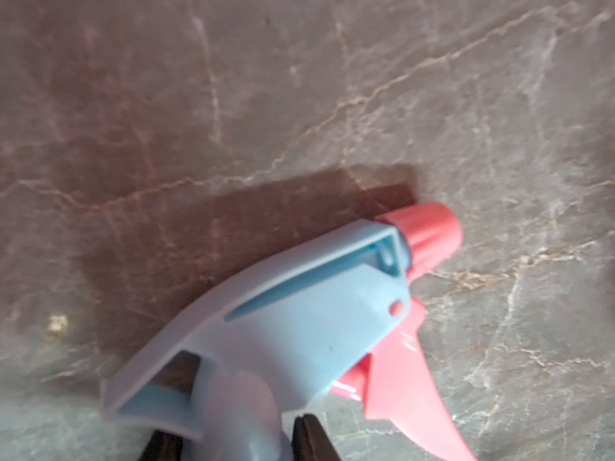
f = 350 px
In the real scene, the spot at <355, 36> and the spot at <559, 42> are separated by 5.2cm, point to point.
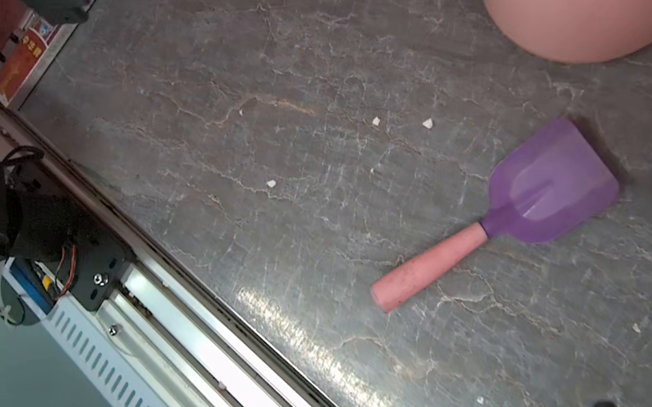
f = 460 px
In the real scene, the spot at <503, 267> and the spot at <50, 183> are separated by 49.0cm, point to point.
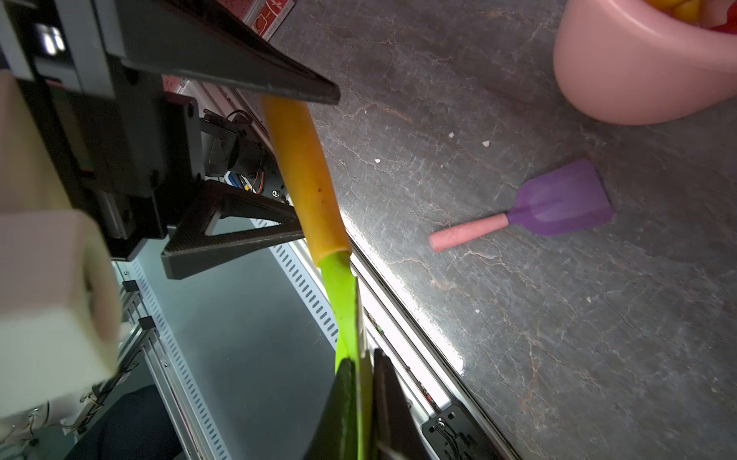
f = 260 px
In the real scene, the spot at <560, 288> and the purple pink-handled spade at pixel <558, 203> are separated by 9.9cm, point to point.
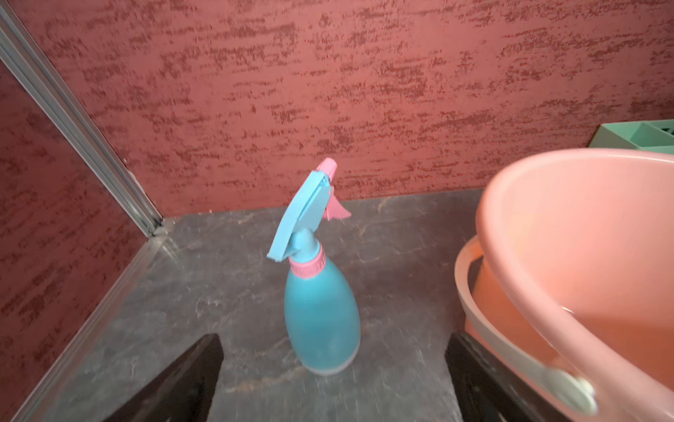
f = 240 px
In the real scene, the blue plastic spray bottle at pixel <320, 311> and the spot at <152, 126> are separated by 43.5cm, point to point.
